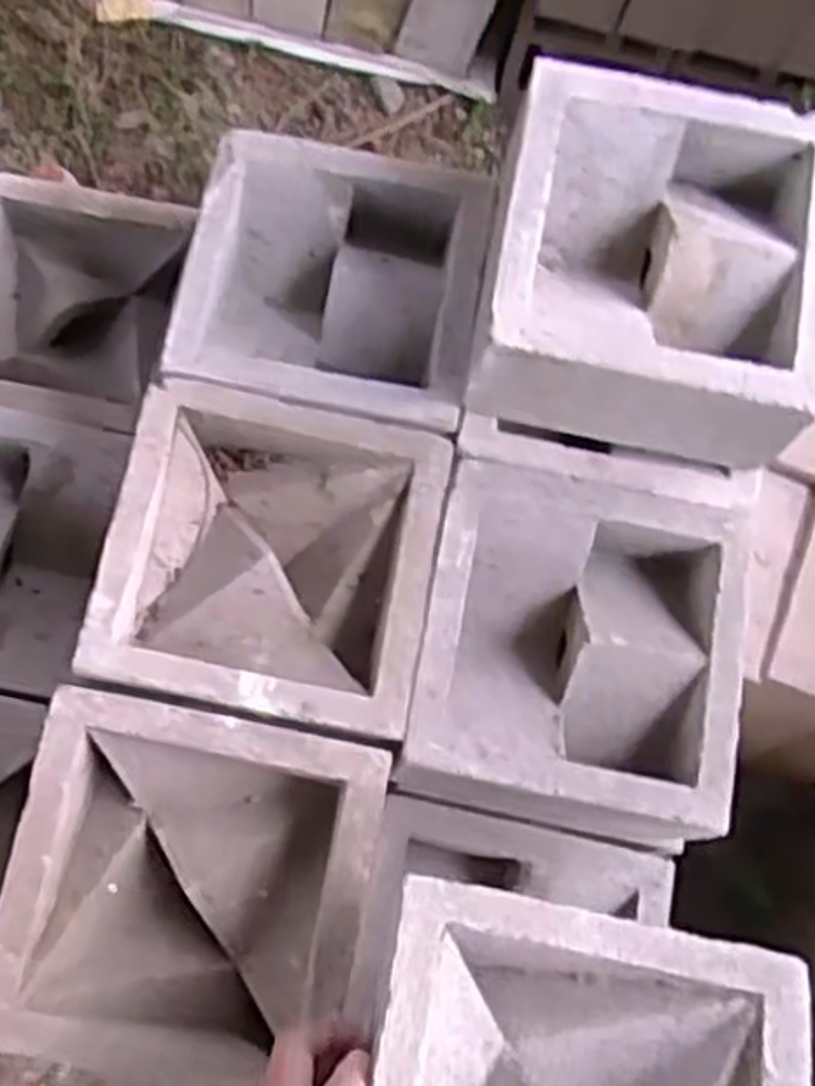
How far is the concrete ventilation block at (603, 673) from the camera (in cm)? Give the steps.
Opposite edges: (622, 488), (555, 827)
Physical span: about 22.2 cm
Apparent span = sqrt((622 - 555)^2 + (827 - 488)^2) = 346 px
Focal length: about 1140 px
Depth = focal length * physical span / apparent span = 1140 * 22.2 / 346 = 73.1 cm
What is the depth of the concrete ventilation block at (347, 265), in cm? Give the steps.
Opposite edges: (190, 248), (476, 307)
Physical span: about 20.4 cm
Apparent span = sqrt((476 - 190)^2 + (307 - 248)^2) = 292 px
Depth = focal length * physical span / apparent span = 1140 * 20.4 / 292 = 79.6 cm
